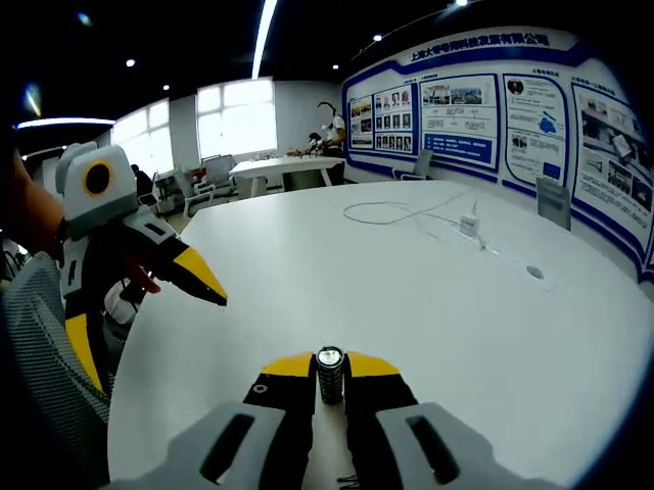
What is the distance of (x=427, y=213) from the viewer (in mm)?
486

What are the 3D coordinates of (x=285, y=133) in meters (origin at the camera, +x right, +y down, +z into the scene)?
(-0.942, -2.521, 3.938)

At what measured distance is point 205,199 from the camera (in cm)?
204.9

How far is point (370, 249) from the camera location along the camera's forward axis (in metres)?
0.34

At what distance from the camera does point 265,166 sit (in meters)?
1.90

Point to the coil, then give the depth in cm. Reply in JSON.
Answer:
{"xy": [329, 377], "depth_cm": 11.0}

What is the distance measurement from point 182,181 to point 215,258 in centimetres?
231.0

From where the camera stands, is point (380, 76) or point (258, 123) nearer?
point (380, 76)

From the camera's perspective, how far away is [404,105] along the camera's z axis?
2432 millimetres

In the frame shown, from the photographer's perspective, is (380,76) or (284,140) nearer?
(380,76)

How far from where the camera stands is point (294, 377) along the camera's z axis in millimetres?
77

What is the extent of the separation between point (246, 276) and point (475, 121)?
248.8 centimetres

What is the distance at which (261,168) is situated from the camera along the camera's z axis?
74.63 inches

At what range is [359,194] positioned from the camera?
0.66 meters

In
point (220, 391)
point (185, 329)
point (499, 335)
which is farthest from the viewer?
point (185, 329)

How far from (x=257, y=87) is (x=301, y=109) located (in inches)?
44.48

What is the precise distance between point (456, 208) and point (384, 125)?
3.17 meters

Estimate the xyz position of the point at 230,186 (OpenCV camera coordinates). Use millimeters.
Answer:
(-1415, -955, 2711)
